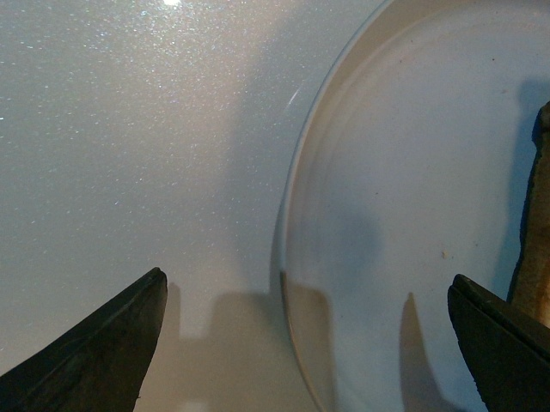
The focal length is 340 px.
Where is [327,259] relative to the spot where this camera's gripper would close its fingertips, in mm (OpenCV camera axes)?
(9, -5, 16)

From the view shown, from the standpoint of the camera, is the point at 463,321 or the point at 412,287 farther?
the point at 412,287

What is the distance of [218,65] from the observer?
0.114 meters

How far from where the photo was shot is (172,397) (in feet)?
0.389

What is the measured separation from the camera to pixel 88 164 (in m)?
0.110

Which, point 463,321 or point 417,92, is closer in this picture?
point 463,321

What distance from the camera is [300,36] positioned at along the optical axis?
11.8 cm

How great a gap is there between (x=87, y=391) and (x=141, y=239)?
0.055 m

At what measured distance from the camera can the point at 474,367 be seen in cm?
9.0

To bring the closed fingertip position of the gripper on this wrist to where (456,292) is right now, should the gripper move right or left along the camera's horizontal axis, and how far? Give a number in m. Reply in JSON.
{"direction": "right", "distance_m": 0.044}

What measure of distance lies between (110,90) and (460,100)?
12.1 cm

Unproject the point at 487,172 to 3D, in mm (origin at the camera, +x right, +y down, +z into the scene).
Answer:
(80, -14, 127)

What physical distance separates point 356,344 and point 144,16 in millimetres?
131

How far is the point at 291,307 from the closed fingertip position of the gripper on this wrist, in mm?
16

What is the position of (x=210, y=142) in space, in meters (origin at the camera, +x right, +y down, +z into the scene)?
(-0.022, -0.023, 0.116)

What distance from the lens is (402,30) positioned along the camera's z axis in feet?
0.377

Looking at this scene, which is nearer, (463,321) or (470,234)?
(463,321)

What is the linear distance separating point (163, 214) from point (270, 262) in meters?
0.040

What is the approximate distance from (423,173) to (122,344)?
0.356 feet

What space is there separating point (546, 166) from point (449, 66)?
50mm

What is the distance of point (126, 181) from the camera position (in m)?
0.113

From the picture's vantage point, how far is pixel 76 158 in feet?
0.358

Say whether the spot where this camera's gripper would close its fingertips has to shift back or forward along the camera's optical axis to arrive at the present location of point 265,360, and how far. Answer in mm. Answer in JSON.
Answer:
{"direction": "forward", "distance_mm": 21}

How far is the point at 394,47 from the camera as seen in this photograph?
0.116 meters

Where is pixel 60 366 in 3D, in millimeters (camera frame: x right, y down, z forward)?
(-40, 29, 63)
